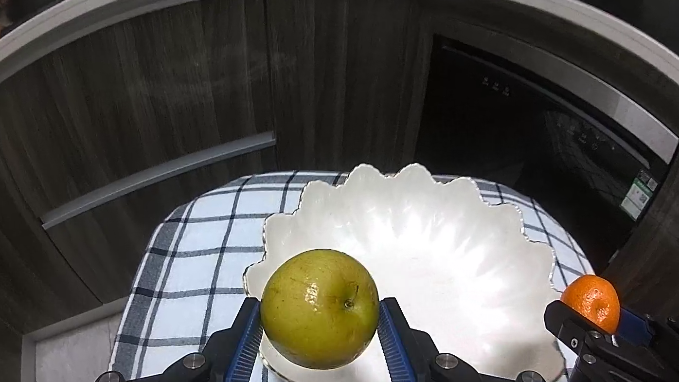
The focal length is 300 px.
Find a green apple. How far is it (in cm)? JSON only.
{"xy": [321, 300], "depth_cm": 9.6}
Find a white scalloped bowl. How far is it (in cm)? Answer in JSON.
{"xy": [456, 258], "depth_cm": 30.4}
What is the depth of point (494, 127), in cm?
54.2
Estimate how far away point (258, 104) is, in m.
0.564
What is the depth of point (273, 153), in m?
0.659
